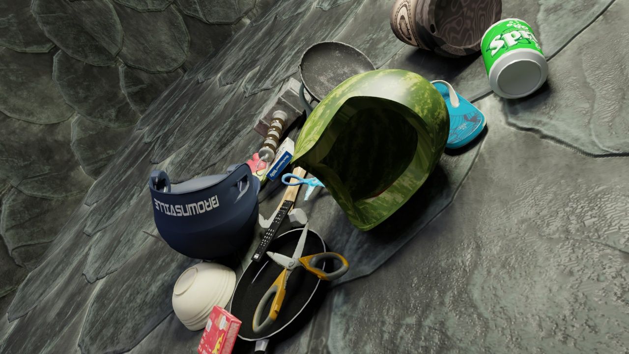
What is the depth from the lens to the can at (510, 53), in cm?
76.0
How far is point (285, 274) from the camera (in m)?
0.757
